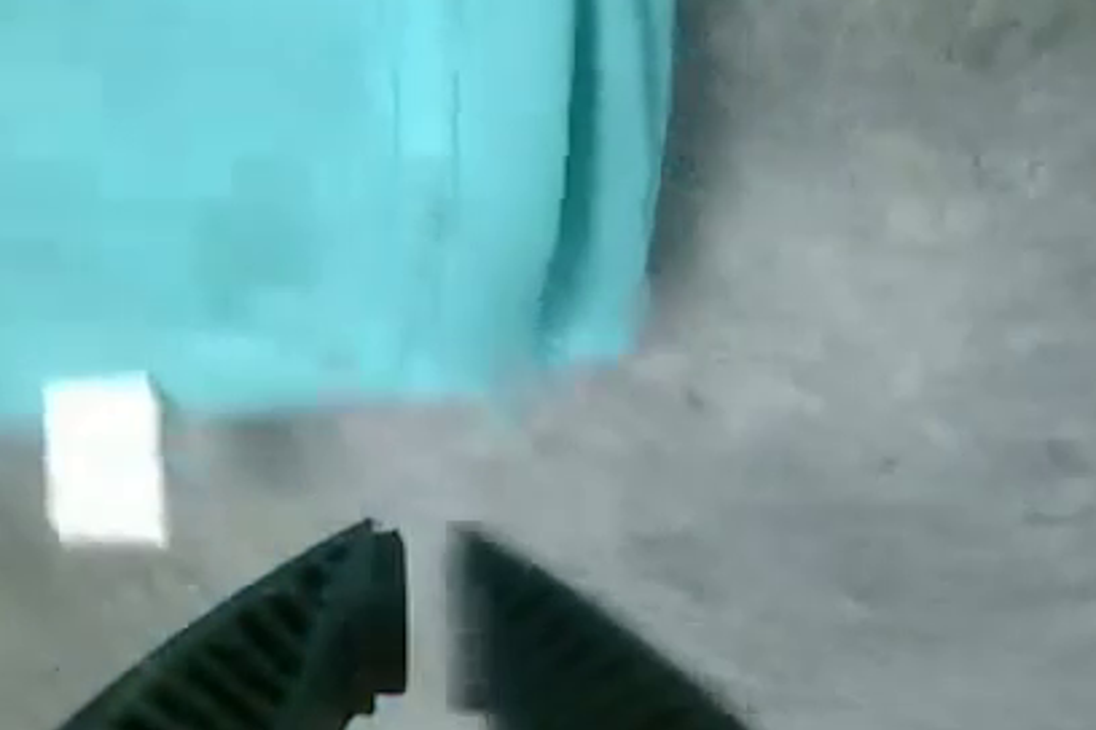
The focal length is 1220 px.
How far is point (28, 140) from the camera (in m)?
0.16
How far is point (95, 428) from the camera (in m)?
0.18
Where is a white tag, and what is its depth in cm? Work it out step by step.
Pixel: (106, 460)
Opposite edges: (43, 462), (164, 459)
Span in pixels = sqrt((164 - 43)^2 + (462 - 459)^2) = 121 px
Physical span: about 1.8 cm
Distance from the camera = focal length * physical span / span in pixels = 1220 * 1.8 / 121 = 18.1 cm
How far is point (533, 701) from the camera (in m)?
0.11
